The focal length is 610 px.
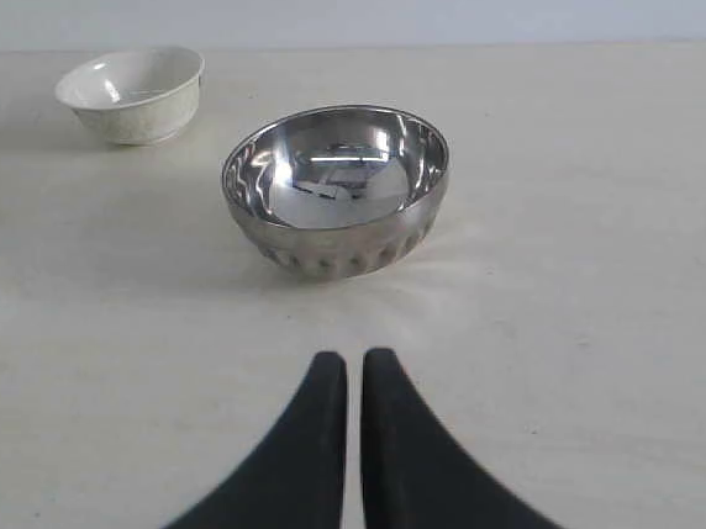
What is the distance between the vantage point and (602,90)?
21.00 inches

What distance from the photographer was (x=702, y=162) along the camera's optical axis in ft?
1.435

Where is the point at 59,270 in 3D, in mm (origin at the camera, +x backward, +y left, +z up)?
(-412, 196, -4)

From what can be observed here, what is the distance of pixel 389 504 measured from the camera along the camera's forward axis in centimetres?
6.9

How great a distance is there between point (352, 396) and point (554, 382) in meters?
0.232

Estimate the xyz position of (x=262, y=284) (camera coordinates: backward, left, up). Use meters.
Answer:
(-0.383, 0.057, -0.012)

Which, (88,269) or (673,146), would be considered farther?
(673,146)

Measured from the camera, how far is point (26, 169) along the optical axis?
0.520 m

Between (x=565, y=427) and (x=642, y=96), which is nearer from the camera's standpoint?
(x=565, y=427)

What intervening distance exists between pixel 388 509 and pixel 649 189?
412 mm

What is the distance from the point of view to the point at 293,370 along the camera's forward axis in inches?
12.95

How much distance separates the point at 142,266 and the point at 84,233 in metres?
0.068

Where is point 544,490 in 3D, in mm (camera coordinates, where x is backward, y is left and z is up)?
(-268, -82, -96)

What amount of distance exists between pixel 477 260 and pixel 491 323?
53mm

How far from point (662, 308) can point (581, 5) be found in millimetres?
379

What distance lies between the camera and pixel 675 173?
43.0 centimetres

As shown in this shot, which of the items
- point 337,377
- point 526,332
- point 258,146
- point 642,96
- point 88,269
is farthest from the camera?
point 642,96

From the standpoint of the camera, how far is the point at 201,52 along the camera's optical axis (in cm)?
68.9

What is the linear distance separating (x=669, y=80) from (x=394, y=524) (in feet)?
1.891

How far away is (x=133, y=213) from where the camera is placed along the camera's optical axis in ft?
1.492

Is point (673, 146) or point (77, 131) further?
point (77, 131)

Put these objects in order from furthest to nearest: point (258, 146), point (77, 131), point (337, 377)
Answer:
point (77, 131) → point (258, 146) → point (337, 377)

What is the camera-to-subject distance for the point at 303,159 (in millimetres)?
391
